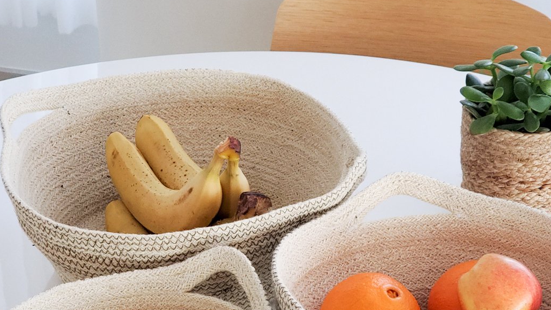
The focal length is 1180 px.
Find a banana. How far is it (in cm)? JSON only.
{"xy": [160, 196], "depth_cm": 113.9}
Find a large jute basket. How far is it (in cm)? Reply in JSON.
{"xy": [200, 121], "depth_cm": 130.3}
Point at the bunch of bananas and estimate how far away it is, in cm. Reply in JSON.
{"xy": [175, 183], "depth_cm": 120.1}
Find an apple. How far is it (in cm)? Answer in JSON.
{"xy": [498, 295], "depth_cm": 93.6}
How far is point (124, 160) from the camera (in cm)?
118.3
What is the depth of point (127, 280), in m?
0.975
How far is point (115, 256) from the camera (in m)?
0.968
